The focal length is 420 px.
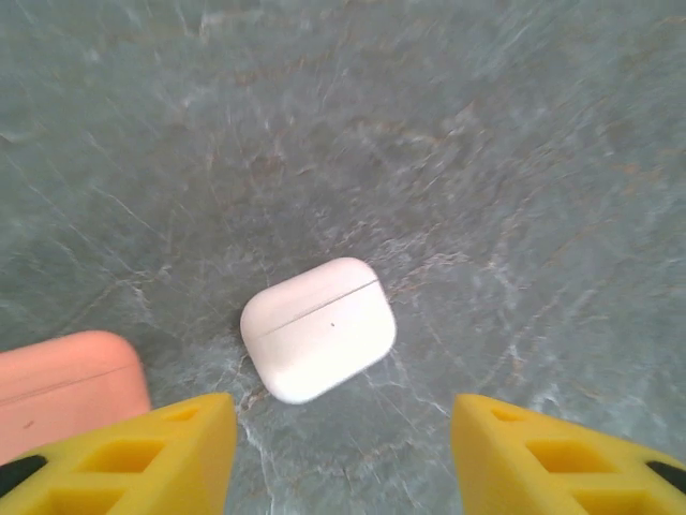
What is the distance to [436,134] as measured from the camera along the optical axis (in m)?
0.23

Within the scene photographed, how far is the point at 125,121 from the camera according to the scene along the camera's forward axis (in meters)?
0.17

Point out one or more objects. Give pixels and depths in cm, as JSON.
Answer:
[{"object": "white charging case", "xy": [318, 326], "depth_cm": 15.6}, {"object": "table", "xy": [516, 161], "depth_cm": 24.8}, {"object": "pink case", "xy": [65, 381], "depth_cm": 12.3}]

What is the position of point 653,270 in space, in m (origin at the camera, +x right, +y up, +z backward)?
(0.208, -0.008, -0.276)

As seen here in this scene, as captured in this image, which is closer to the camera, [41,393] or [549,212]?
[41,393]

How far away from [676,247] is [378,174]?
235 mm

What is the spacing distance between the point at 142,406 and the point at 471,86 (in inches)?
9.22

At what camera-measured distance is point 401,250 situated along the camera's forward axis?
203 millimetres

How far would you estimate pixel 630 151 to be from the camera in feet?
0.97

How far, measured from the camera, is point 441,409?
19.2 centimetres

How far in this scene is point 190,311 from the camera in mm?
160

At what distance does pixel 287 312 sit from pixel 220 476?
0.07m

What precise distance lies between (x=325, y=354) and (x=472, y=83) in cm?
18.7

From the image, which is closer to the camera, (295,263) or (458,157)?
(295,263)

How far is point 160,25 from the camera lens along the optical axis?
0.594 ft

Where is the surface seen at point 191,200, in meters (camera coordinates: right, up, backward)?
(-0.059, 0.023, -0.170)

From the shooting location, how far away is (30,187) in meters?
0.15

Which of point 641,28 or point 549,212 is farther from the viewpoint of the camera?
point 641,28
